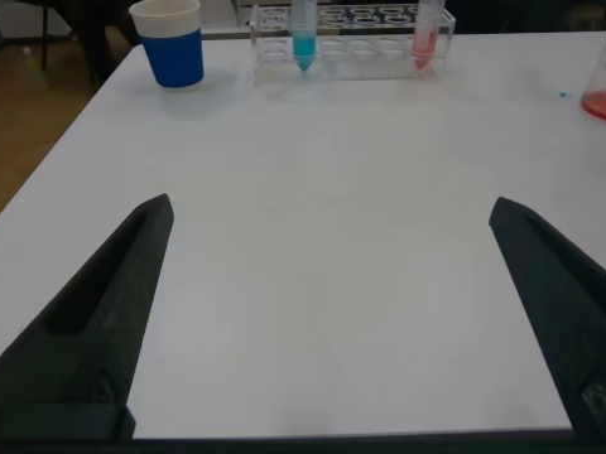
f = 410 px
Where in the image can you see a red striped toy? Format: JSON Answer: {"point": null}
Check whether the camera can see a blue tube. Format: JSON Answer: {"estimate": true}
